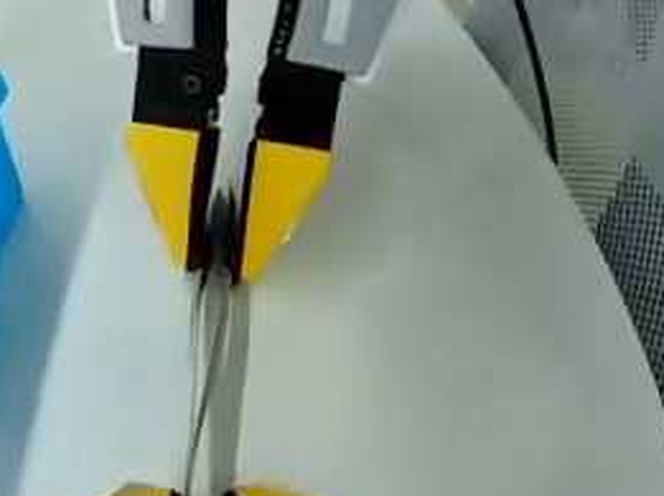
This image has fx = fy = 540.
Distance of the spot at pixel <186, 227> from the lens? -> 15.4 cm.
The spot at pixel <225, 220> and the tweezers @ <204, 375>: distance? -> 6.0 cm.
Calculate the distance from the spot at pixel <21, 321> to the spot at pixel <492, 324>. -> 15.2 cm.
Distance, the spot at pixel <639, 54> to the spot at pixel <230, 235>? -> 22.6 cm.
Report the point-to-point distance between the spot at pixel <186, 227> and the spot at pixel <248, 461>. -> 7.0 cm.
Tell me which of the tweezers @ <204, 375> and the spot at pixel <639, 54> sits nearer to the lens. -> The tweezers @ <204, 375>.
